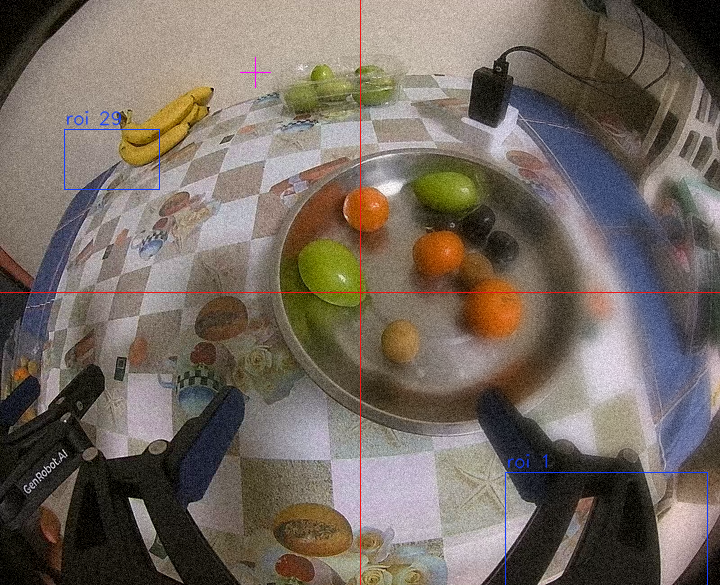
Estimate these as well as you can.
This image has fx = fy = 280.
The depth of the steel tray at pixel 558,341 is 155 mm.
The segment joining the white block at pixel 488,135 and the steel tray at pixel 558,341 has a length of 237 mm.
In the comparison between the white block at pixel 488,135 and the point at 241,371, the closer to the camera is the point at 241,371.
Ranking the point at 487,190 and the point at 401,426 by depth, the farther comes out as the point at 487,190.
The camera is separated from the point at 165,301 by 222 mm.
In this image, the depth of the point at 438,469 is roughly 150 mm.
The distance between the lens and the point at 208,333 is 204 mm.
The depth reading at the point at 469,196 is 199 mm.
